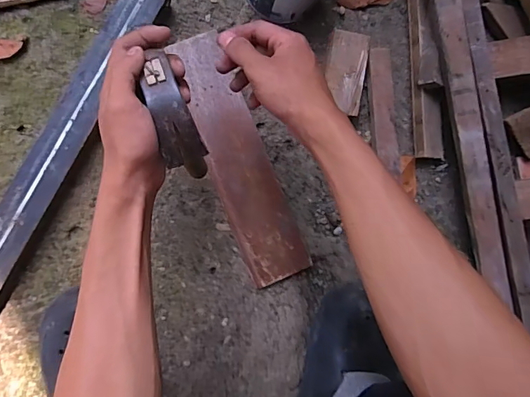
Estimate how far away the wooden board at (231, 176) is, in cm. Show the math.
Opposite edges: (185, 38), (285, 279)
Physical span ≈ 36.1 cm
Apparent span = sqrt((285 - 185)^2 + (279 - 38)^2) = 261 px
Focal length ≈ 430 px
Distance from the camera = focal length * physical span / apparent span = 430 * 36.1 / 261 = 59.5 cm
